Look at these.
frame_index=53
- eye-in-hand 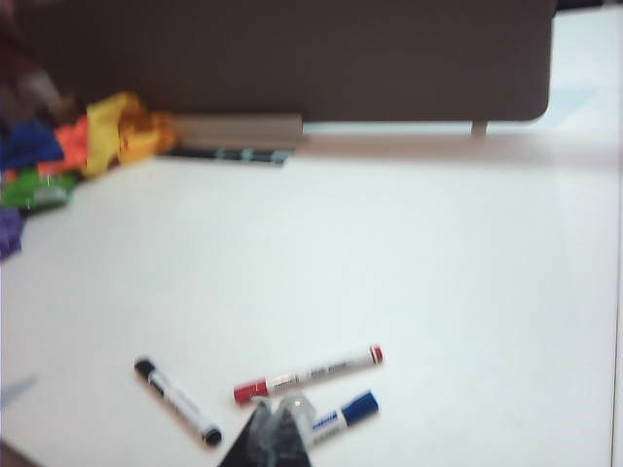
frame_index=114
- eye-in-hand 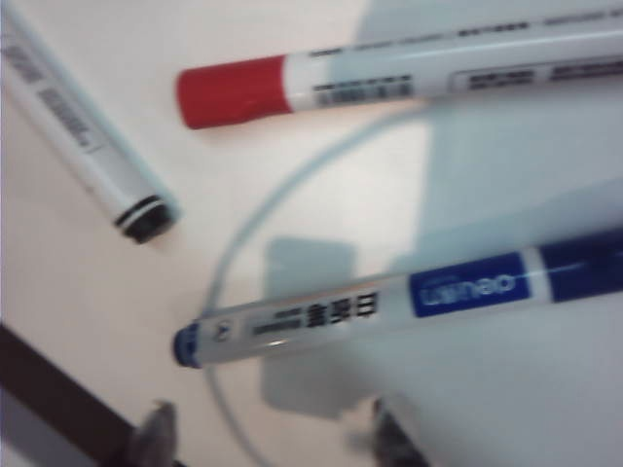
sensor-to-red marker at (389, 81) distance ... 0.105 metres
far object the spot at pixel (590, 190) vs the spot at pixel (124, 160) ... The spot at pixel (124, 160)
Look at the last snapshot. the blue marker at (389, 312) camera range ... 0.122 metres
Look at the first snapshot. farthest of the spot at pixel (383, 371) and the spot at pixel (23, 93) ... The spot at pixel (23, 93)
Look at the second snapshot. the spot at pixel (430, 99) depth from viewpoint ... 0.115 metres
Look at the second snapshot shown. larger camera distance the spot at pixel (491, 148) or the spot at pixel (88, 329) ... The spot at pixel (88, 329)
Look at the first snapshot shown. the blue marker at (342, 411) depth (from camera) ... 0.383 metres
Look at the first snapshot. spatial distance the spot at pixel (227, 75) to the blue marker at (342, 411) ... 0.714 metres
